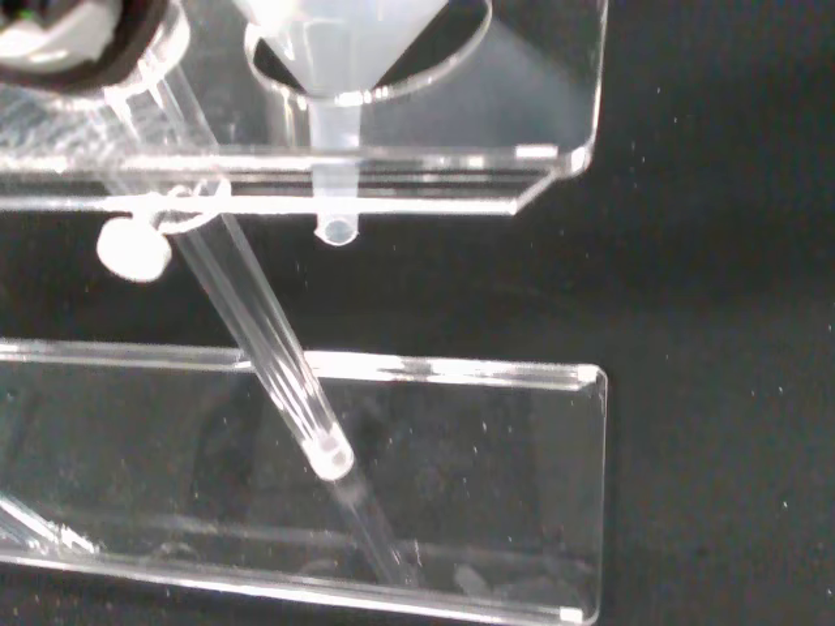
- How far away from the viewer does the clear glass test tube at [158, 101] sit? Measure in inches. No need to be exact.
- 6 inches
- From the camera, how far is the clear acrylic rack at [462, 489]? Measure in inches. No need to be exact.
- 11 inches
